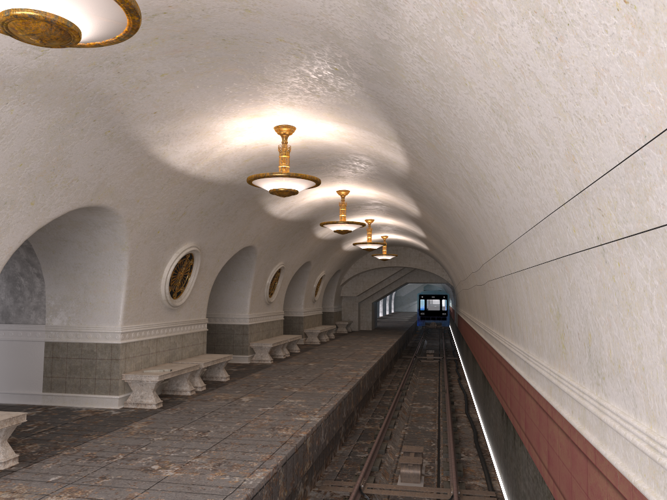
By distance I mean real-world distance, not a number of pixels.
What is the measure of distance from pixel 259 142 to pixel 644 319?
694 cm

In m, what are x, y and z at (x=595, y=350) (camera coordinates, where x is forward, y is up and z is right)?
(2.92, -0.51, 1.32)

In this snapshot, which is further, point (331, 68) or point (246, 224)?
point (246, 224)

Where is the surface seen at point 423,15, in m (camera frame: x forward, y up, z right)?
(3.12, 1.27, 0.48)

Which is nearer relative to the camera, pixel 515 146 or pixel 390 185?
pixel 515 146

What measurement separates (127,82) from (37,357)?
5.37 m

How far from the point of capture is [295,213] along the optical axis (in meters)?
13.7

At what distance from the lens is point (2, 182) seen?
5.75m

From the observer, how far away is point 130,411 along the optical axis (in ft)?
28.0

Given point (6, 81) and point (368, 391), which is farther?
point (368, 391)

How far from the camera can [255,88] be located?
21.0 feet

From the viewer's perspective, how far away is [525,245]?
14.3 feet

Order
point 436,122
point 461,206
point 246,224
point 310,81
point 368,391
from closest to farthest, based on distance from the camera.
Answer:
point 436,122 → point 310,81 → point 461,206 → point 246,224 → point 368,391

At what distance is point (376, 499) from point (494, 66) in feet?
22.2

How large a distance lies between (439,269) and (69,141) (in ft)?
71.1

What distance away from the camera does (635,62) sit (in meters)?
1.59

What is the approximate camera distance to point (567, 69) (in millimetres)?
2058

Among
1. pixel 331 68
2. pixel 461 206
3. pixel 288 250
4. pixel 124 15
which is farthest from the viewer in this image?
pixel 288 250

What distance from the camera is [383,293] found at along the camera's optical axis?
2911cm

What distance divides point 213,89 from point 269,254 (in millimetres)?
8778

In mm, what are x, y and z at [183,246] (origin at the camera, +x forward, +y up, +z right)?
(10162, 63, -2641)

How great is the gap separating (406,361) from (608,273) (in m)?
22.6

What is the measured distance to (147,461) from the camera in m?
5.96
